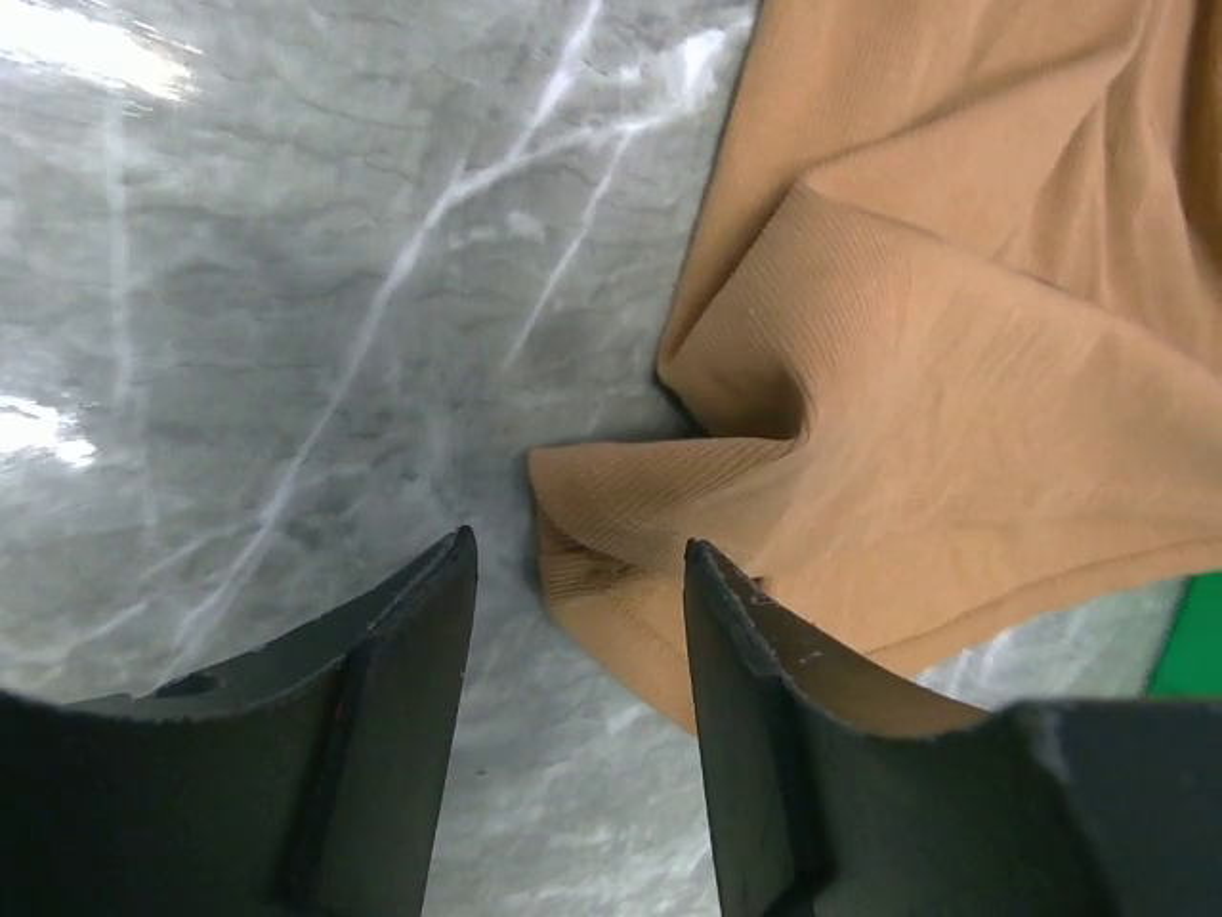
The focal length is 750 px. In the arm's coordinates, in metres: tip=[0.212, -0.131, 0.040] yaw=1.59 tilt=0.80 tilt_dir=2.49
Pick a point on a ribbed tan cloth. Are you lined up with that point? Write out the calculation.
Ribbed tan cloth: pixel (884, 172)
Where the gripper would land if lowered vertically: (510, 504)
Error right in the picture ≈ 0.100 m
Error up in the picture ≈ 0.077 m
Picture right, in the arm's axes = (cos(yaw), sin(yaw)) = (cos(1.59), sin(1.59)) = (-0.019, 1.000)
Picture up, in the arm's axes = (-sin(yaw), cos(yaw)) = (-1.000, -0.019)
Move = error right × picture right + error up × picture up = 0.100 × (-0.019, 1.000) + 0.077 × (-1.000, -0.019) = (-0.079, 0.099) m
New position = tip + move = (0.212, -0.131) + (-0.079, 0.099) = (0.133, -0.032) m
Distance to move = √((-0.079)² + 0.099²) = 0.127 m
Lined up (within 0.02 m)? 0.127 ≥ 0.02, so no
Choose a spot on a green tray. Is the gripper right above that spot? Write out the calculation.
Green tray: pixel (1190, 667)
Where the gripper would land if lowered vertically: (510, 504)
Error right in the picture ≈ 0.373 m
Error up in the picture ≈ -0.151 m
Picture right, in the arm's axes = (cos(yaw), sin(yaw)) = (cos(1.59), sin(1.59)) = (-0.019, 1.000)
Picture up, in the arm's axes = (-sin(yaw), cos(yaw)) = (-1.000, -0.019)
Move = error right × picture right + error up × picture up = 0.373 × (-0.019, 1.000) + (-0.151) × (-1.000, -0.019) = (0.144, 0.376) m
New position = tip + move = (0.212, -0.131) + (0.144, 0.376) = (0.356, 0.245) m
Distance to move = √(0.144² + 0.376²) = 0.403 m
Lined up (within 0.02 m)? 0.403 ≥ 0.02, so no
